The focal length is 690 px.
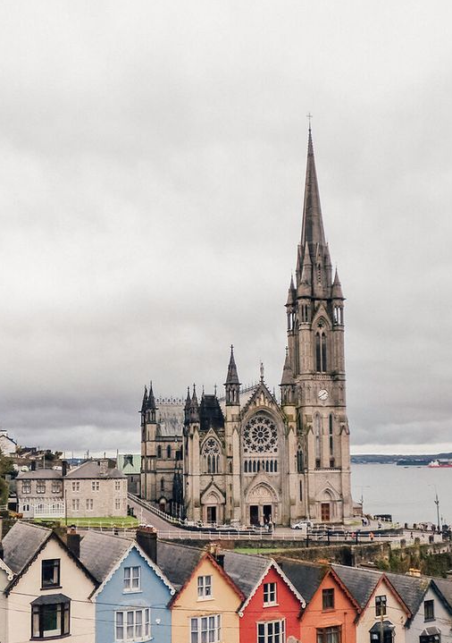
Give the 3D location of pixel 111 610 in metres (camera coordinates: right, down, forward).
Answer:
(-5.51, 13.90, 31.98)

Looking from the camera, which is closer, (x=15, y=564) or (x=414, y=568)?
(x=15, y=564)

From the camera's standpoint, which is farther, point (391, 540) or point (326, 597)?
point (391, 540)

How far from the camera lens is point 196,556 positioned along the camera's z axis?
115ft

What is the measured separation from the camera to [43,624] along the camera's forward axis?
3022cm

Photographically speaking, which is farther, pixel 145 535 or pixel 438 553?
pixel 438 553

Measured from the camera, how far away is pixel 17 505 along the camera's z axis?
71.8 meters

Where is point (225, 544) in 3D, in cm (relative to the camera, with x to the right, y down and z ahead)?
(-4, 1866, 5612)

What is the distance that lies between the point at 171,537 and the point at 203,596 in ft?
93.0

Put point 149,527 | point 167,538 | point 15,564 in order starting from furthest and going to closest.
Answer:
point 167,538 → point 149,527 → point 15,564

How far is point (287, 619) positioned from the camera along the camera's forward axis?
35.9 m

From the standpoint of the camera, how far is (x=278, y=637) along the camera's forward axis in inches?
1392

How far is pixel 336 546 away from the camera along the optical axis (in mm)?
61766

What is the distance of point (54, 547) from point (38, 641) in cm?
411

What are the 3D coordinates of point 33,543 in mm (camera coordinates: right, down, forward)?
(-9402, 10877, 32777)

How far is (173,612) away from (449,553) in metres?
41.1

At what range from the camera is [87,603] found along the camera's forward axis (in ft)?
104

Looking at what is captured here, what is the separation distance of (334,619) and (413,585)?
19.7 feet

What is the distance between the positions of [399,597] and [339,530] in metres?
35.2

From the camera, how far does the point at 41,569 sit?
30.9 meters

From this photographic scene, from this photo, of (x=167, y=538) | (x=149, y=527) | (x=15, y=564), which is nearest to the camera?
(x=15, y=564)

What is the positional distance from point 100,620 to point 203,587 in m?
5.57

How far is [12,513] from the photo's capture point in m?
60.7
